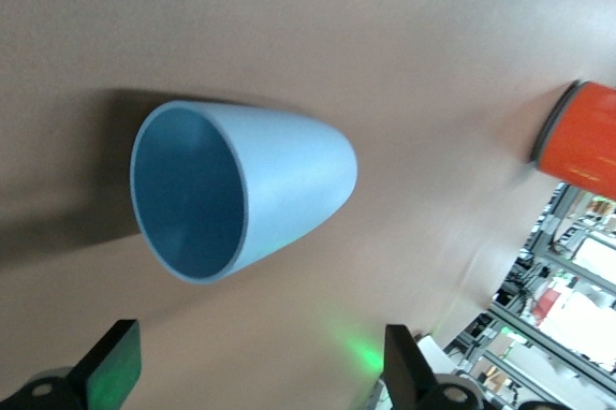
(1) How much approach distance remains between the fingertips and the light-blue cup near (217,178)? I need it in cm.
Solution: 7.1
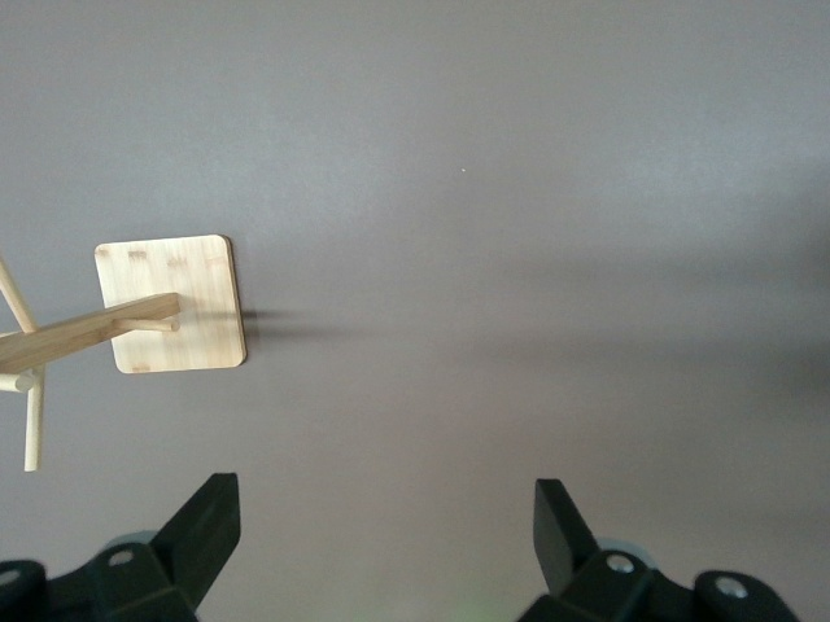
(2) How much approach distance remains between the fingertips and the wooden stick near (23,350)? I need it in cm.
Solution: 20.4
